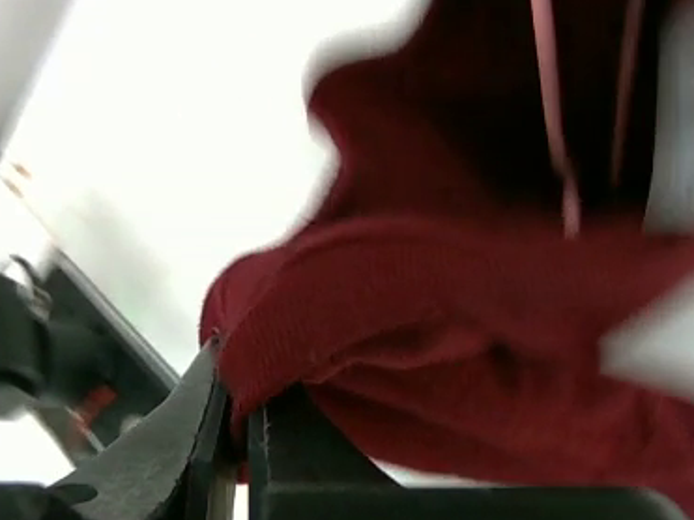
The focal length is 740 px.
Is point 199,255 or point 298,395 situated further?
point 199,255

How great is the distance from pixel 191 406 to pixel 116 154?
0.533 metres

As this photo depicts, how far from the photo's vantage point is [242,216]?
0.512 metres

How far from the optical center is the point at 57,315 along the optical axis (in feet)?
1.940

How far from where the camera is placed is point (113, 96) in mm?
612

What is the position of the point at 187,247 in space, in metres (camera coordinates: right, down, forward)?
(-0.117, -0.009, 0.534)

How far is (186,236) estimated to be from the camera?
1.763 ft

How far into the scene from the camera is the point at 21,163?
0.664 metres

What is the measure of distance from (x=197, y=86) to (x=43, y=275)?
0.702ft

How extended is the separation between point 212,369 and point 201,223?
424mm

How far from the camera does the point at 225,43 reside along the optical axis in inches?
21.76

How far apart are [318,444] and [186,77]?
0.522 meters

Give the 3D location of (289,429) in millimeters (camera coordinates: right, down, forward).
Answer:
(-7, 21, 94)

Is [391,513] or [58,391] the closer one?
[391,513]

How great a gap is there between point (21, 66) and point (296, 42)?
372 mm

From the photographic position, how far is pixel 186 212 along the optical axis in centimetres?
54.2

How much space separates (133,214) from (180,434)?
1.658 ft

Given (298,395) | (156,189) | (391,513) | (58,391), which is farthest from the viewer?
(156,189)

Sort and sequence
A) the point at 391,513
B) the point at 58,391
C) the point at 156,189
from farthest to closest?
the point at 156,189
the point at 58,391
the point at 391,513

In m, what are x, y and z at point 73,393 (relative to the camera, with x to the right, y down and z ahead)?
(-0.200, 0.098, 0.525)

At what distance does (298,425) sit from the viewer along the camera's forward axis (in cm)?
9.5

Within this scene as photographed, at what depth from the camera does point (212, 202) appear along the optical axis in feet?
1.738
